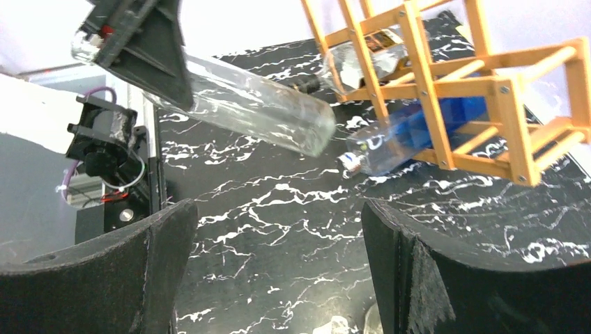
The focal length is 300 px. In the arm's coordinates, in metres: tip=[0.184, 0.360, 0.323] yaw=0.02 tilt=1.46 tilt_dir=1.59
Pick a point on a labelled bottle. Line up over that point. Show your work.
Labelled bottle: pixel (382, 146)
Where the gripper would land: (287, 308)
Error right in the image ~ 0.140 m
Error up in the image ~ 0.203 m
Image right, in the arm's axes = (cos(yaw), sin(yaw)) = (cos(0.02), sin(0.02)) = (1.000, 0.020)
Image up, in the arm's axes = (-sin(yaw), cos(yaw)) = (-0.020, 1.000)
Move = error right * image right + error up * image up = 0.140 * (1.000, 0.020) + 0.203 * (-0.020, 1.000) = (0.136, 0.206) m
New position = tip + move = (0.184, 0.360) + (0.136, 0.206) = (0.320, 0.566) m
Distance to move = sqrt(0.136**2 + 0.206**2) = 0.247 m
Lined up to begin with (within 0.02 m)? 0.247 >= 0.02, so no
